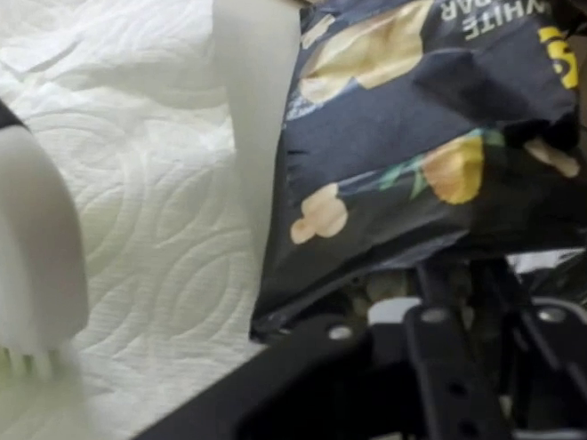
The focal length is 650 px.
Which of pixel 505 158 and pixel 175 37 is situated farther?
pixel 175 37

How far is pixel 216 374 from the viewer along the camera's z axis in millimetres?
177

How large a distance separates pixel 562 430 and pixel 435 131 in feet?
0.298

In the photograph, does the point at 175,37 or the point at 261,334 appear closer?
the point at 261,334

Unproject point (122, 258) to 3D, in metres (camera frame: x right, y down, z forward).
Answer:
(-0.047, 0.011, 0.184)

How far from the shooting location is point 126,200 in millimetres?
193

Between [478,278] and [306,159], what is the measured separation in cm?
5.9

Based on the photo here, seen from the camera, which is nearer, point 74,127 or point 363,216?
point 363,216

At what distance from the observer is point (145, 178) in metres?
0.197

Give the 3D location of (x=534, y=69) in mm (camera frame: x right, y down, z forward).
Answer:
(64, -40, 169)

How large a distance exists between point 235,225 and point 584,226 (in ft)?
0.316

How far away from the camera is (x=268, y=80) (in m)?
0.271

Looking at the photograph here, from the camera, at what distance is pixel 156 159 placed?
201 mm

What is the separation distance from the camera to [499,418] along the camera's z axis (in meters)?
0.089

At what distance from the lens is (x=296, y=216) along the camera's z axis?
17.6 cm

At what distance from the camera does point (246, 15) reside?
296mm

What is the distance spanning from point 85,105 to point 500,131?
131mm
